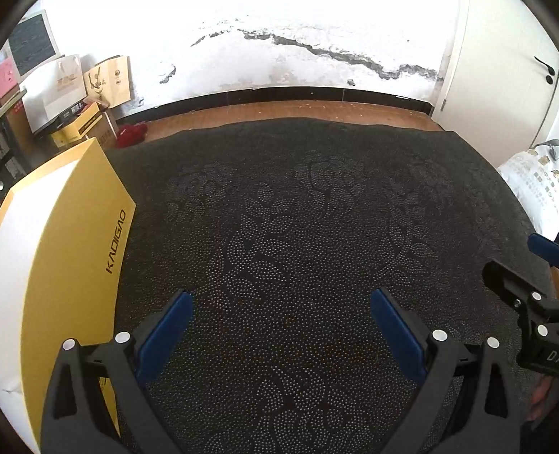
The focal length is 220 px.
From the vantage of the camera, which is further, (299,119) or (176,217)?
(299,119)

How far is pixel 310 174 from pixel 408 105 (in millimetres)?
1722

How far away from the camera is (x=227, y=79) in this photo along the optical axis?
3.803 feet

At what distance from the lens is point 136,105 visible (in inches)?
45.42

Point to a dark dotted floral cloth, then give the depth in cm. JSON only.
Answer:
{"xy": [314, 228], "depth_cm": 21.5}

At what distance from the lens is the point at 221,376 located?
138mm

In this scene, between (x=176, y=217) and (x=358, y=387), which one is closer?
(x=358, y=387)

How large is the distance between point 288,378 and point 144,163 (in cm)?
33.6

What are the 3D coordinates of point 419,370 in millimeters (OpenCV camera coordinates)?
(50, 51, 54)

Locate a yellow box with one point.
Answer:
(73, 246)

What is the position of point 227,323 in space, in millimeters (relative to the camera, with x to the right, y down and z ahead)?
(-42, 78, 163)

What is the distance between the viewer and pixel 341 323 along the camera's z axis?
6.39 inches

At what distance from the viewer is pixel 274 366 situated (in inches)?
5.67

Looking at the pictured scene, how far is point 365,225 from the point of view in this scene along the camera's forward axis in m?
0.22

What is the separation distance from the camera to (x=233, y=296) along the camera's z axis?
177mm

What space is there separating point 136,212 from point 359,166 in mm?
291

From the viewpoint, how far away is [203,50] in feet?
3.16

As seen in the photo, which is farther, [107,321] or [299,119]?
[299,119]

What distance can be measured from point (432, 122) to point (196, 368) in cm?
198.2
